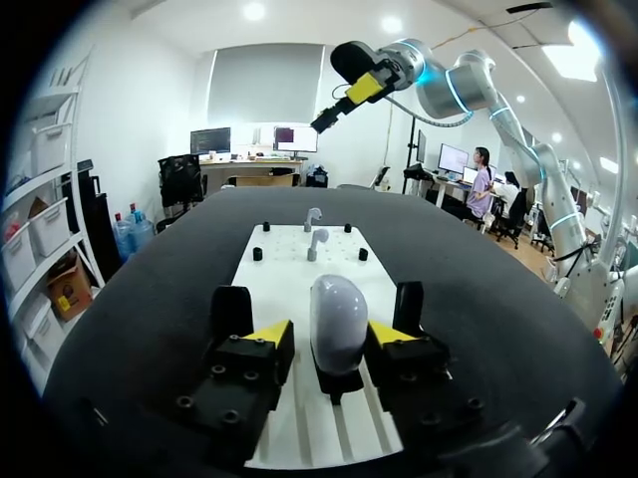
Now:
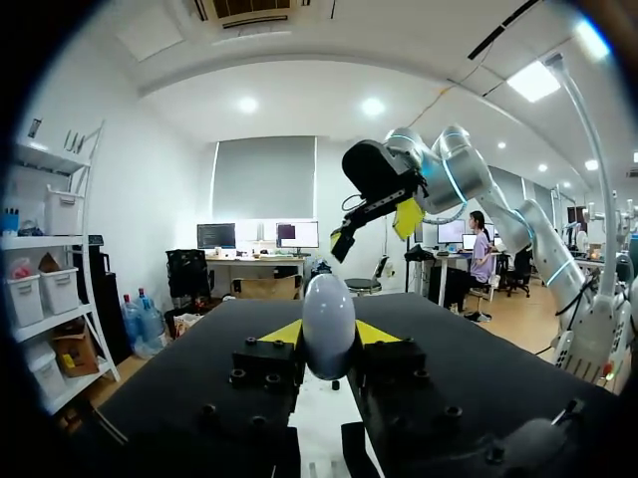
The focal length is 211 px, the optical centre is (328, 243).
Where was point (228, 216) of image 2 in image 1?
[224, 120]
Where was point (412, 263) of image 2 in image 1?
[410, 180]
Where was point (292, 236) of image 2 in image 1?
[290, 140]
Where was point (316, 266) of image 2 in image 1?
[312, 170]
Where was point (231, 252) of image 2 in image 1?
[226, 156]
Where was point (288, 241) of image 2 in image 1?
[286, 144]
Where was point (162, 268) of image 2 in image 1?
[154, 178]
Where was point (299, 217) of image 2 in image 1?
[299, 121]
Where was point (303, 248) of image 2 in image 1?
[301, 152]
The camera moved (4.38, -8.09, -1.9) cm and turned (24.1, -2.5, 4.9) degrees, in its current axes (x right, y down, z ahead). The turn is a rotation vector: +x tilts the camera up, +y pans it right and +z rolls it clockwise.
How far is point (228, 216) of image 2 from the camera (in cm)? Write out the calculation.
Match in image 1: (224, 120)
Lens distortion: too large to triangulate
Estimated depth ≈ 276.4 cm
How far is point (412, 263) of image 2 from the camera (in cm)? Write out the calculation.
Match in image 1: (410, 180)
Lens distortion: too large to triangulate
Estimated depth ≈ 281.4 cm
